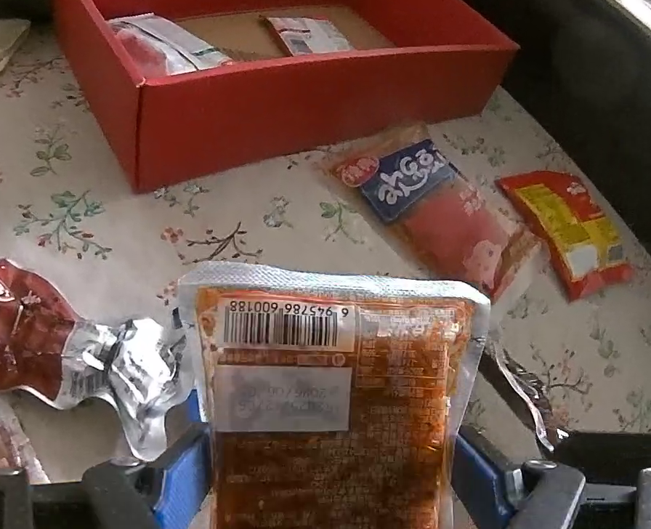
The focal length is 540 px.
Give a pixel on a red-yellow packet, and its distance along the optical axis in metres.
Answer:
(568, 234), 0.328 metres

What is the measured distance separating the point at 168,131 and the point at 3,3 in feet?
0.67

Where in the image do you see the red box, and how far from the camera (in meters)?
(314, 94), 0.280 meters

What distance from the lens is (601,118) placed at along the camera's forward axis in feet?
1.22

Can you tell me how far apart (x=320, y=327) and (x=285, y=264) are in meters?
0.13

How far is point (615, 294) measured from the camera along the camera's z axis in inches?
13.27

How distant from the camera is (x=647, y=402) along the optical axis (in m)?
0.30

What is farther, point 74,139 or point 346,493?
point 74,139

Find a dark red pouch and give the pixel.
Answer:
(15,342)

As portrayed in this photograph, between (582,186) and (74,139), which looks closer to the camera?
(74,139)

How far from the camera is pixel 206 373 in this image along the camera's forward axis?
130 mm

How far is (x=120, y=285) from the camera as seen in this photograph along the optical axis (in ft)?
0.76

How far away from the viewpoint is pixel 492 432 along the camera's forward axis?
0.25 meters

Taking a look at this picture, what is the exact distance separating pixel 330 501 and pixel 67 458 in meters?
0.11

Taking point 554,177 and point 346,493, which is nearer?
point 346,493

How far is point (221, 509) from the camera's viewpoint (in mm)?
129

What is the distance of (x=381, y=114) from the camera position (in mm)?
330

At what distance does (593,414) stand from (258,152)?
0.24 m

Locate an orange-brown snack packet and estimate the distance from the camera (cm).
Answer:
[336, 408], 13.5 cm

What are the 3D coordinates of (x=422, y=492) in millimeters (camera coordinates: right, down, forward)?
(26, 60, 134)

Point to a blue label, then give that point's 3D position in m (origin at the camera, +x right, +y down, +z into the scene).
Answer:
(406, 178), at (0.046, -0.049, 0.303)

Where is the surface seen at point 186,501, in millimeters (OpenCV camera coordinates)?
(-30, 50, 106)
